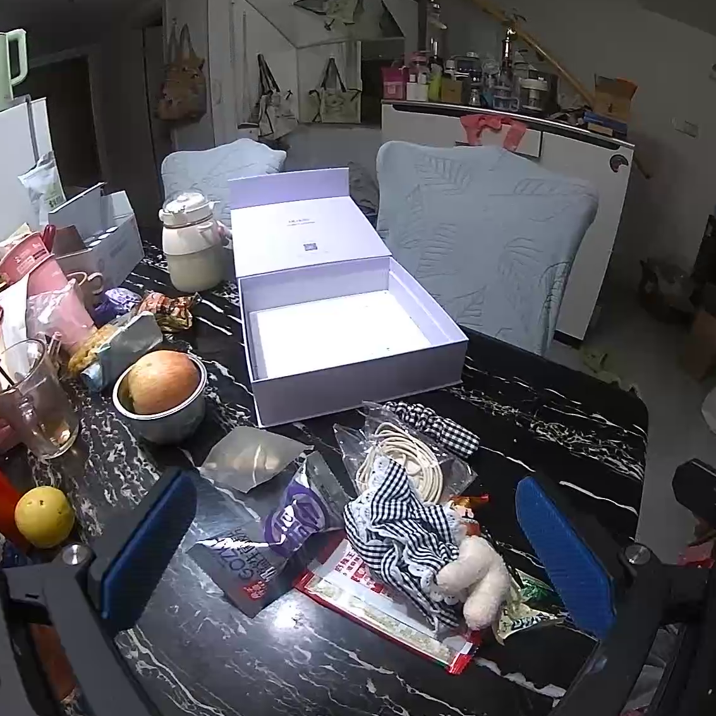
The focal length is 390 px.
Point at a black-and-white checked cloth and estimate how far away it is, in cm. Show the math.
Pixel: (447, 431)
Opposite edges: (396, 401), (475, 450)
Size in pixels = √((475 − 396)² + (450 − 401)²) = 93 px
Actual size ≈ 8.5 cm
Distance from the camera = focal length × actual size ÷ size in pixels = 390 × 8.5 ÷ 93 = 35.6 cm
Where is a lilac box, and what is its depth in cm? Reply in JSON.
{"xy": [341, 328], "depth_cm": 49.6}
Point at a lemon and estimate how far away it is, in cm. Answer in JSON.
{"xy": [43, 514], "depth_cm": 22.3}
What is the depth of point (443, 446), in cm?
33.3
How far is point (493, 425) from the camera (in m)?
0.369
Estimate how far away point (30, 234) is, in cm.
36.9
